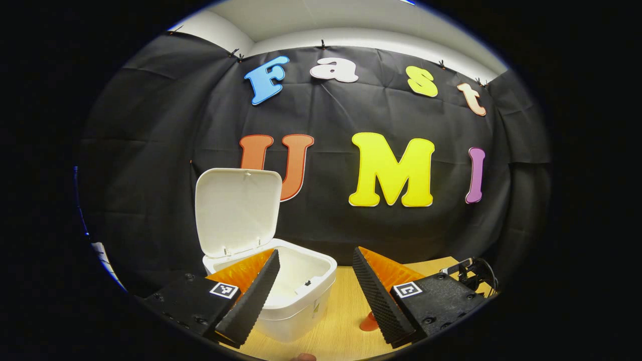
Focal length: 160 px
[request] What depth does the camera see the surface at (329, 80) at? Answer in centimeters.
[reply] 56.9 centimeters.
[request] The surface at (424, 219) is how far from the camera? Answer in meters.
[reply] 0.555 meters.
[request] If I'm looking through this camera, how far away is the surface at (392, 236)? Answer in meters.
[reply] 0.568 meters.
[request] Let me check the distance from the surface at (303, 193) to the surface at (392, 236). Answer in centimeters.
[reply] 40.5 centimeters.
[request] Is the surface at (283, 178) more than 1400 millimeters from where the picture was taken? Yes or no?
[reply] No.
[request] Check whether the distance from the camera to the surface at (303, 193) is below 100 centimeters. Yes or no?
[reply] Yes.
